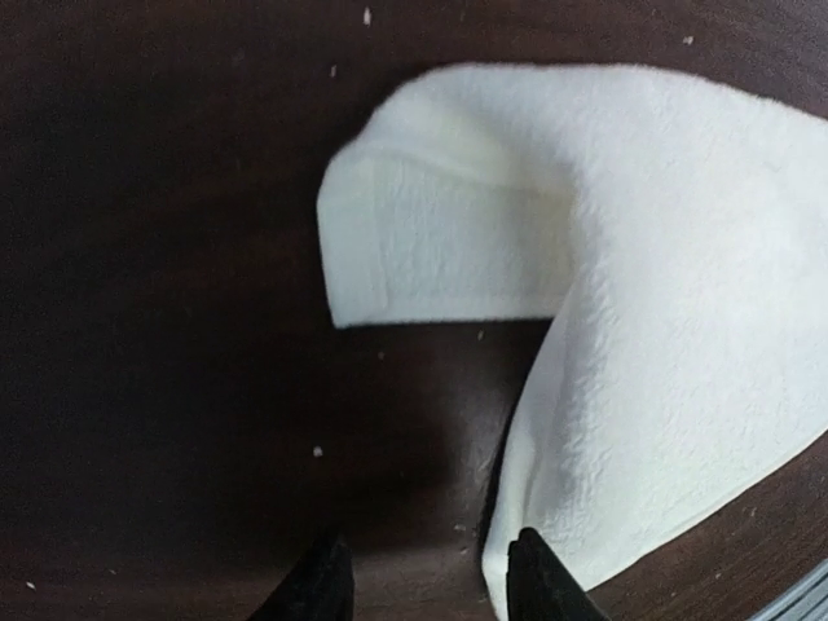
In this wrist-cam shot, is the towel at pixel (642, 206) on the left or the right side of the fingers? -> Right
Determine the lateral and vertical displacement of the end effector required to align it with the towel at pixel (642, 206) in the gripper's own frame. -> 6.7 cm right, 7.0 cm up
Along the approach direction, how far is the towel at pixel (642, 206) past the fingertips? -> 6.5 cm
